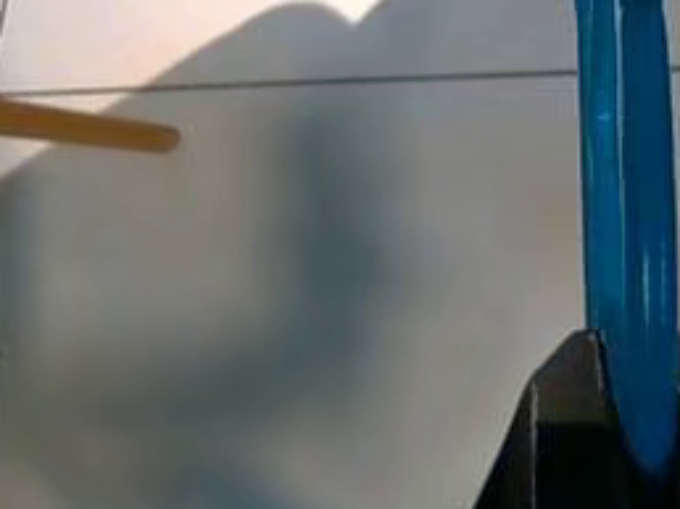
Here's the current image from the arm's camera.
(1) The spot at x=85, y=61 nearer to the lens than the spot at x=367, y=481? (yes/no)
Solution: no
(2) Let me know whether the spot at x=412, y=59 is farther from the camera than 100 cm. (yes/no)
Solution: no
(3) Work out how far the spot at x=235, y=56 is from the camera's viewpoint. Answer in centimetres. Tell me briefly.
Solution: Somewhere near 85.5 cm.
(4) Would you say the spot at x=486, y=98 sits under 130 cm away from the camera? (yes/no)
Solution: yes
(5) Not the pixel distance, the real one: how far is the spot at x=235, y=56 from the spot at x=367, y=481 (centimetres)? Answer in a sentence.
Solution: They're about 34.7 cm apart.
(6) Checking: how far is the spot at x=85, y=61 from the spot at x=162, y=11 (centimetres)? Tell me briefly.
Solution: Somewhere around 7.2 cm.
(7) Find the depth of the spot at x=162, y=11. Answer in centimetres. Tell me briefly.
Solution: Estimated at 88.7 cm.
